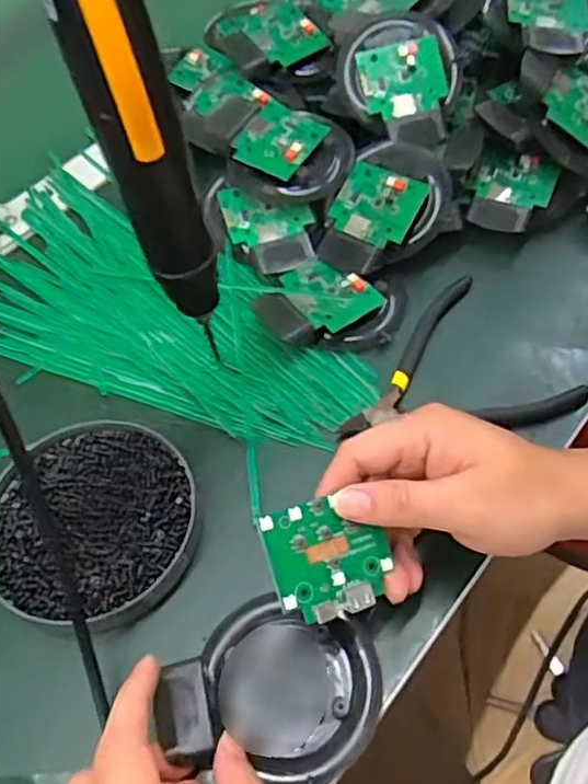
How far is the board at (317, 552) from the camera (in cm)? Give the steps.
Edges: (272, 576), (388, 539)
Physical span ≈ 5.7 cm
Span in the image = √((388 - 272)² + (576 - 539)²) = 122 px
Focal length ≈ 690 px
Depth = focal length × physical span / span in the image = 690 × 5.7 / 122 = 32.2 cm
